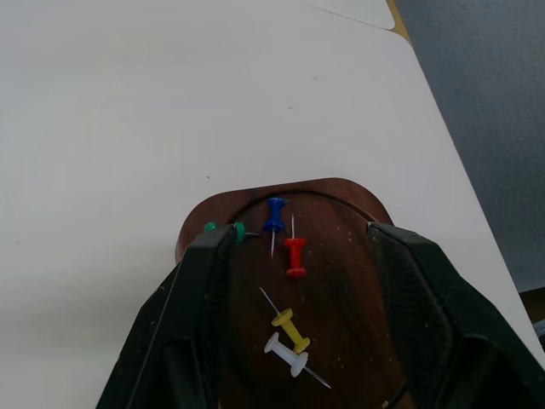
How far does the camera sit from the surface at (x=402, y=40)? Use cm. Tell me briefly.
The camera sees the surface at (x=402, y=40) at a depth of 27.8 cm.
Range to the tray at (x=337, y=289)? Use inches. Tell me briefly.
From where the picture was taken, the tray at (x=337, y=289) is about 5.2 in away.
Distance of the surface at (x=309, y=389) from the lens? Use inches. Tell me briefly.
Measured from the camera, the surface at (x=309, y=389) is 4.5 in away.
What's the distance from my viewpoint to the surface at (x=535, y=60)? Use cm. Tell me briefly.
The depth of the surface at (x=535, y=60) is 33.0 cm.
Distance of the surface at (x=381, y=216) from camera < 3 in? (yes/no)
No.
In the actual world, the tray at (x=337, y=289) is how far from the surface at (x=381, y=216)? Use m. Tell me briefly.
Straight-line distance, the tray at (x=337, y=289) to the surface at (x=381, y=216): 0.048 m.
